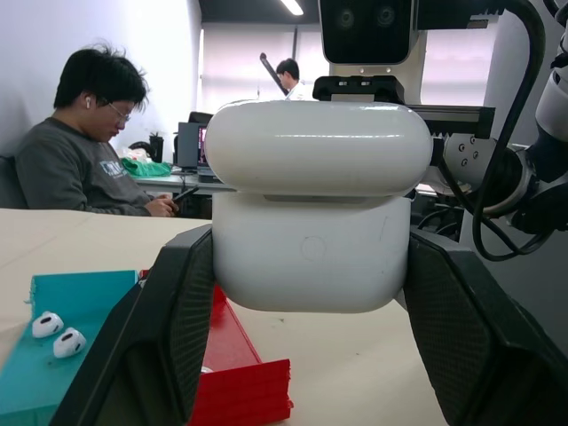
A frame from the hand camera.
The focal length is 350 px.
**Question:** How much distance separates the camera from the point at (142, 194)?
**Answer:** 105.3 cm

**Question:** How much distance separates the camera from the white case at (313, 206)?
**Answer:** 8.4 cm

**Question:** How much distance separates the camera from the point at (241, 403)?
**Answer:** 18.1 cm

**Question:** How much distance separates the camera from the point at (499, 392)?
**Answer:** 6.1 cm

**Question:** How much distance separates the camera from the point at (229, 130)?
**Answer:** 7.6 cm

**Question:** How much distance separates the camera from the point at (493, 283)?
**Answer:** 6.5 cm

